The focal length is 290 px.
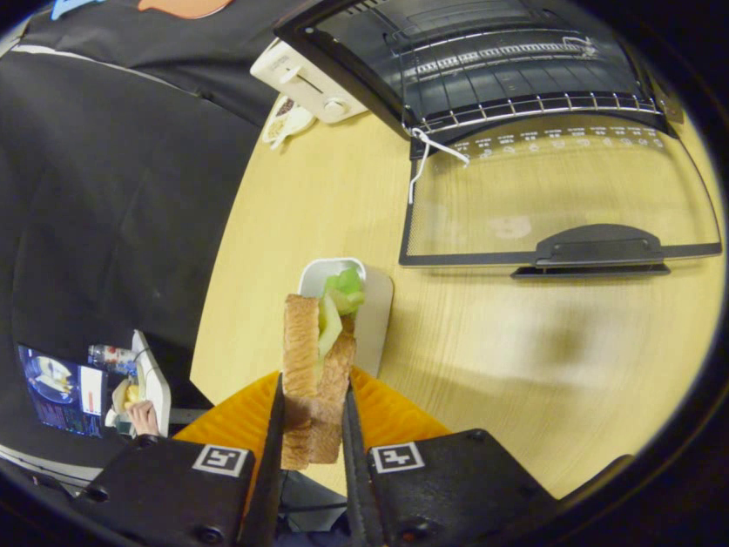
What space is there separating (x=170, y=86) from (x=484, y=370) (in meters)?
1.037

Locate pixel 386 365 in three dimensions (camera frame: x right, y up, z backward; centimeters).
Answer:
(1.9, -8.3, -21.5)

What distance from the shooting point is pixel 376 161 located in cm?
30.0

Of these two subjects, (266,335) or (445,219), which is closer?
(445,219)

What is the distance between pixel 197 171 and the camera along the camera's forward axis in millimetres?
718

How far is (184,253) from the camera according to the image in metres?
0.782

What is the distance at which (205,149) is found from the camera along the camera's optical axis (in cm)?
70.5

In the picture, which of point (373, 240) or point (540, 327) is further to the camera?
point (373, 240)

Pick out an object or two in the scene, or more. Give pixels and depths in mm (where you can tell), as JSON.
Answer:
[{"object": "toast sandwich", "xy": [316, 360]}, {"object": "wooden table", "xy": [307, 205], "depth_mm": 349}, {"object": "toaster oven", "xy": [481, 50]}, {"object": "small white dish", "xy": [375, 310], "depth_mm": 213}, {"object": "wire rack", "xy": [514, 104]}, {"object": "dark handle", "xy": [597, 250]}]

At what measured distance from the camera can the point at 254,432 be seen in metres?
0.079

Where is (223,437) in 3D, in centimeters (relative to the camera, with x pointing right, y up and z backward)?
(-4.4, -6.4, -7.2)

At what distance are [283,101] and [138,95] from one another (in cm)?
53.1

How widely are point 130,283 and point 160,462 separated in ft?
3.052

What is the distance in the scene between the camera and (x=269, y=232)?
380 millimetres

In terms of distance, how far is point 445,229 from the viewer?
226mm

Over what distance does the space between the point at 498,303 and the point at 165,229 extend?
2.942ft

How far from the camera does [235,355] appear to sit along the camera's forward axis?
343mm

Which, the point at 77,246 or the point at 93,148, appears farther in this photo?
the point at 77,246
